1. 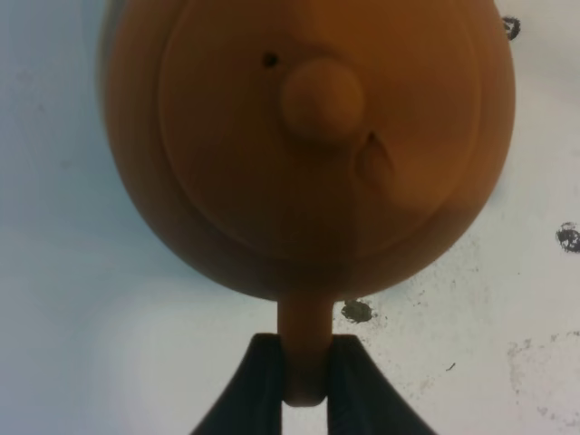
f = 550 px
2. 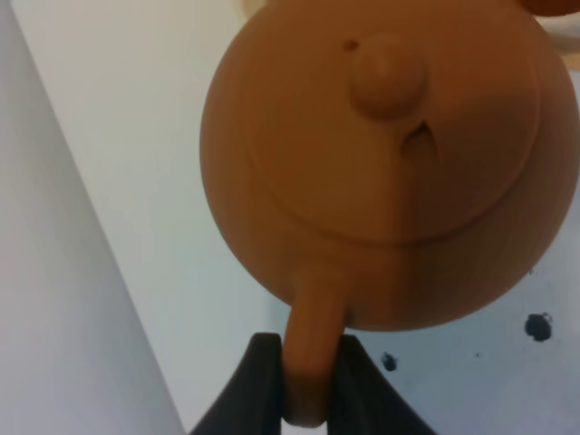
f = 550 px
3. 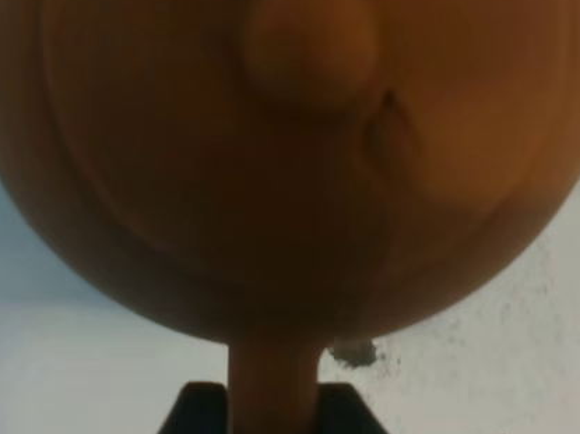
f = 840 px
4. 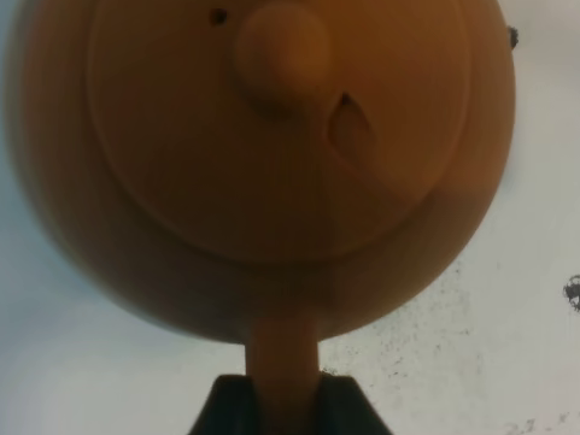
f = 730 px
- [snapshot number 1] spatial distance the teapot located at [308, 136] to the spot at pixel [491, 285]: 104 millimetres
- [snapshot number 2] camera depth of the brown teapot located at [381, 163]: 101 millimetres
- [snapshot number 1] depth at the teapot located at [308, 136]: 98 millimetres
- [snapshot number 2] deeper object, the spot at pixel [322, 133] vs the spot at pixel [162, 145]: The spot at pixel [162, 145]
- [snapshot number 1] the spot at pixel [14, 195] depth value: 161 millimetres
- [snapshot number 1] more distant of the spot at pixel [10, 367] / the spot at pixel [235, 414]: The spot at pixel [10, 367]
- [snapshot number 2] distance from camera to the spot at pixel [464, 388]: 222 millimetres
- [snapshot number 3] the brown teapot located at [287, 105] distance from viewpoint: 96 millimetres
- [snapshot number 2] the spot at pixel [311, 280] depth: 103 millimetres
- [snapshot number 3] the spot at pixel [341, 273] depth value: 101 millimetres
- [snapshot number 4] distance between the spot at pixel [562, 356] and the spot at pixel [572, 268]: 24 millimetres
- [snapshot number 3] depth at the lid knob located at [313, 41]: 94 millimetres
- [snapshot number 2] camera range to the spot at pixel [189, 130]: 310 millimetres
